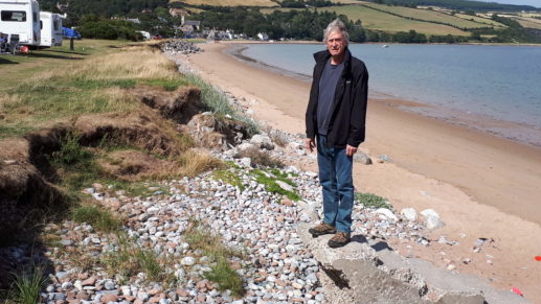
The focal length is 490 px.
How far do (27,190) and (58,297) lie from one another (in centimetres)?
210

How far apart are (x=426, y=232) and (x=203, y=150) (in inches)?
187

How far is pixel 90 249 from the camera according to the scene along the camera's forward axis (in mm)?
5590

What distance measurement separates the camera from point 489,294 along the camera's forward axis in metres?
5.28

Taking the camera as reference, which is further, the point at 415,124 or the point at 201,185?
the point at 415,124

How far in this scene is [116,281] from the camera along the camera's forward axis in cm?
501

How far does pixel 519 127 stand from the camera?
20.6 meters

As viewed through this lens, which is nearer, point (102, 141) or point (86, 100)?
point (102, 141)

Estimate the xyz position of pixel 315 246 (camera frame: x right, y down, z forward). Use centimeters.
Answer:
(53, 111, 571)

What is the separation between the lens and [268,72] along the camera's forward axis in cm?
4238

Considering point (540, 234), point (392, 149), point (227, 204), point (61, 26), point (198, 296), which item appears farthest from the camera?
point (61, 26)

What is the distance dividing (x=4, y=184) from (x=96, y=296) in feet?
6.95

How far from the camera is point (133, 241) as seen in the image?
5950 mm

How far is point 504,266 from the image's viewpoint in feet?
25.0

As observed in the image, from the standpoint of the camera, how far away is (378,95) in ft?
96.1

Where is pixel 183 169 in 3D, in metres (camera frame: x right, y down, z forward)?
(-1.56, 0.32, 8.68)

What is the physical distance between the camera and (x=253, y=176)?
8.99 meters

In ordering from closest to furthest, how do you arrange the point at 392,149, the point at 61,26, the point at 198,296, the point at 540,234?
the point at 198,296, the point at 540,234, the point at 392,149, the point at 61,26

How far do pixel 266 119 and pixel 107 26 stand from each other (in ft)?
127

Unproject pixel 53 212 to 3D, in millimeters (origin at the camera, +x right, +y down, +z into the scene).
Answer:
(-2799, 784, 6234)

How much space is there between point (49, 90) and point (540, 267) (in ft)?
35.4

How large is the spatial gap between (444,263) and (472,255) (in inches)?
31.3

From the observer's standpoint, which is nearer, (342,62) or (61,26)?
(342,62)
